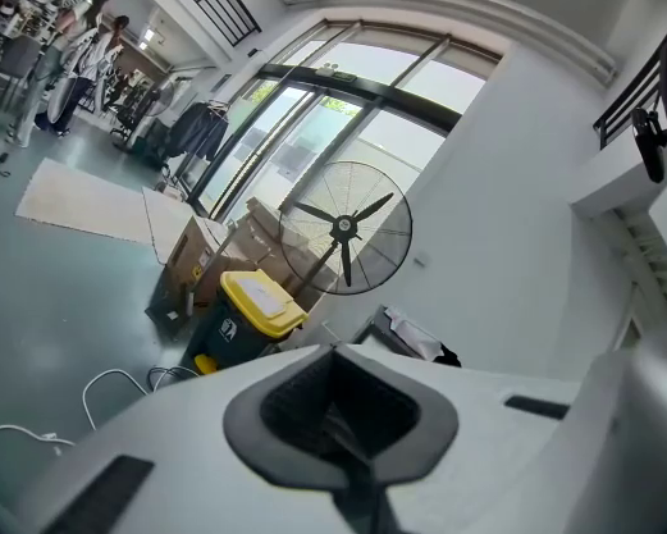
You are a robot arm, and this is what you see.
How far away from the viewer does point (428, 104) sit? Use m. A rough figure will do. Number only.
1.6

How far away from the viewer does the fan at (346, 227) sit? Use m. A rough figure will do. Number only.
1.0

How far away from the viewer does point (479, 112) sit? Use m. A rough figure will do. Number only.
1.2

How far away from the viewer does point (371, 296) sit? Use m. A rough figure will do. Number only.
1.4

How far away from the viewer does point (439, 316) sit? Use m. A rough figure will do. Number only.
1.2

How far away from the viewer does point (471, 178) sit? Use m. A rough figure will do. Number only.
1.2

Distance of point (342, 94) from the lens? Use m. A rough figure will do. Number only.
2.0

